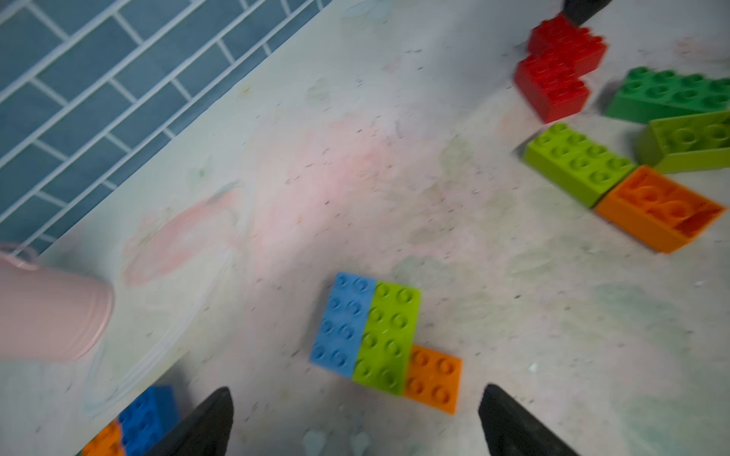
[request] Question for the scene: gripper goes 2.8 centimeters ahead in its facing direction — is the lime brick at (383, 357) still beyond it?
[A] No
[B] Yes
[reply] [B]
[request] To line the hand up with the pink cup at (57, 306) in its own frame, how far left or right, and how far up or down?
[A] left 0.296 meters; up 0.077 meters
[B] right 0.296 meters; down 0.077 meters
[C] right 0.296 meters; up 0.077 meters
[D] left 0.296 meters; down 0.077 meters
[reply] [D]
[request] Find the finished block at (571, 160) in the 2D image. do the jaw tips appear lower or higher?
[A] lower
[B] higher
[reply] [A]
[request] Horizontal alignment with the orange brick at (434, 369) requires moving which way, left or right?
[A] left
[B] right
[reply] [B]
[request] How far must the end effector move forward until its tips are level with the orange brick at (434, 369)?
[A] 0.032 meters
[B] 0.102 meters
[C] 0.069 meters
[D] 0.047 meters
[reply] [D]
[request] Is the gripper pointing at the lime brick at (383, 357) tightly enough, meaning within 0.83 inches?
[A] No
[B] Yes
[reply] [A]
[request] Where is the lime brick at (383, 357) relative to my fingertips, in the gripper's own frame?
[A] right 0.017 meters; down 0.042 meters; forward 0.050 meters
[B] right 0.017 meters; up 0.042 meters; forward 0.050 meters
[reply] [A]
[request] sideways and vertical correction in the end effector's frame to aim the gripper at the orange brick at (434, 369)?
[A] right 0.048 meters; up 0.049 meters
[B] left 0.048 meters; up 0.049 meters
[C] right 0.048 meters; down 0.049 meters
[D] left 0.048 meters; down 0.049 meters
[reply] [C]
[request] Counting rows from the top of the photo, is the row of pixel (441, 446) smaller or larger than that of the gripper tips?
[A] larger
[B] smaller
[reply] [A]
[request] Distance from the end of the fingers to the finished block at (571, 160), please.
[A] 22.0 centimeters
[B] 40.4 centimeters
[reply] [A]
